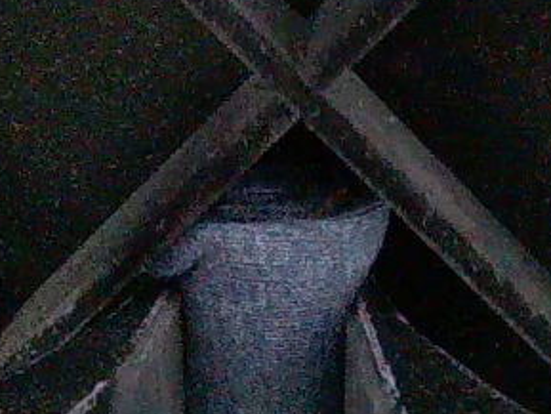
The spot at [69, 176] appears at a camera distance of 15.4 cm.
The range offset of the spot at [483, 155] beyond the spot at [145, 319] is 4.0 cm.
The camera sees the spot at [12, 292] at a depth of 16.4 cm.
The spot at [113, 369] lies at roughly 9.0 cm from the camera.
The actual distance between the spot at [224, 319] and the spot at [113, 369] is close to 2.7 cm.
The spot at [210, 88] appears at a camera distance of 14.6 cm.
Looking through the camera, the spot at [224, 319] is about 11.4 cm away.
